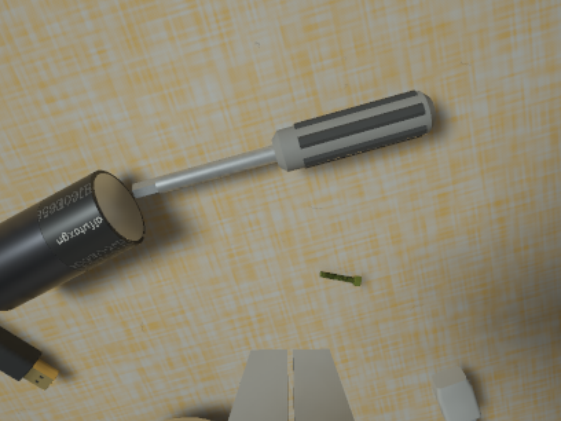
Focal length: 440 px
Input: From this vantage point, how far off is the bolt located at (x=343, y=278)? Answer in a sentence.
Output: The camera is separated from the bolt located at (x=343, y=278) by 20.5 cm.
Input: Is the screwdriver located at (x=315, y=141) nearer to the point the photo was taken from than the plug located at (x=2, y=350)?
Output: yes
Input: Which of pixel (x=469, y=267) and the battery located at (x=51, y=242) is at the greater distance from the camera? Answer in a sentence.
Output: Between pixel (x=469, y=267) and the battery located at (x=51, y=242), the more distant from the lens is pixel (x=469, y=267).
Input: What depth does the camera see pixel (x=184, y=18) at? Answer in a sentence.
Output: By my estimate, pixel (x=184, y=18) is 16.6 cm from the camera.
